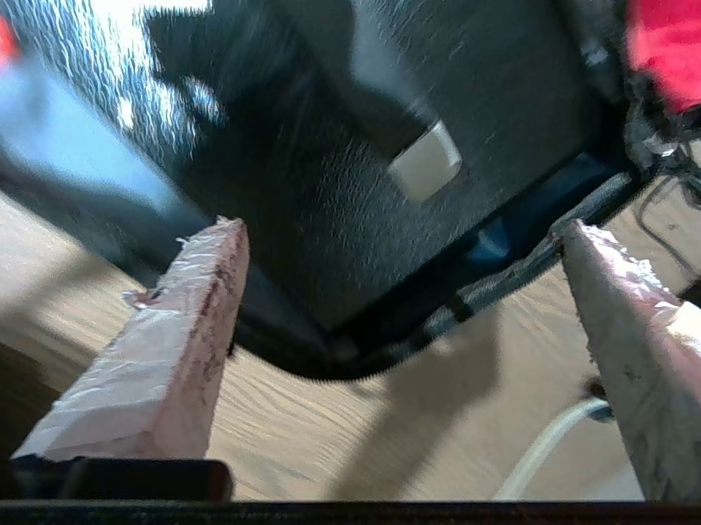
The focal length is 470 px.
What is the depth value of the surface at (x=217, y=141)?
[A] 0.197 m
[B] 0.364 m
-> [A]
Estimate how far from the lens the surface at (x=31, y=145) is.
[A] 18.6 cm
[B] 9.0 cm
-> [A]
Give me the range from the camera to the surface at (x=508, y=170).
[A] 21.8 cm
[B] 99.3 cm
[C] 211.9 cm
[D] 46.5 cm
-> [A]
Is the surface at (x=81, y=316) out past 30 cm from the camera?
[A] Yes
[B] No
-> [A]
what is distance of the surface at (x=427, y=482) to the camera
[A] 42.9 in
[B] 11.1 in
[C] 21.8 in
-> [C]
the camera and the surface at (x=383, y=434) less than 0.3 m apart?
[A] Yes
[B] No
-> [B]
